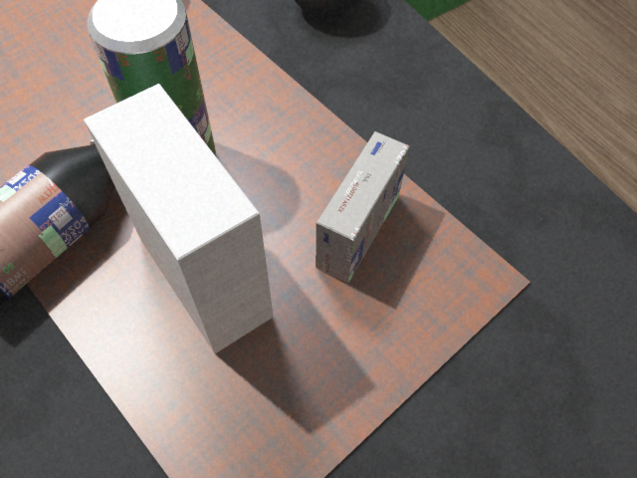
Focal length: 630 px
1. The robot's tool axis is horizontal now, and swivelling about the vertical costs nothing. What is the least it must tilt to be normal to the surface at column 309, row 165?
90°.
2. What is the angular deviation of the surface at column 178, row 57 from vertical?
0°.
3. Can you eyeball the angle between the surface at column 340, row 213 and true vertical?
90°.
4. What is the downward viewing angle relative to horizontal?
60°.
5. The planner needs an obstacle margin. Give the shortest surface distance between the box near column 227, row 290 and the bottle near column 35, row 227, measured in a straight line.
21 millimeters.
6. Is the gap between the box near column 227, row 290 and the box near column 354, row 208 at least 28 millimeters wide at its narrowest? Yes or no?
Yes.
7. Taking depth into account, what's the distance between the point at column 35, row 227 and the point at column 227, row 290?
133 millimeters.
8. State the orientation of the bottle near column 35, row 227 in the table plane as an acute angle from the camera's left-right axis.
51°.
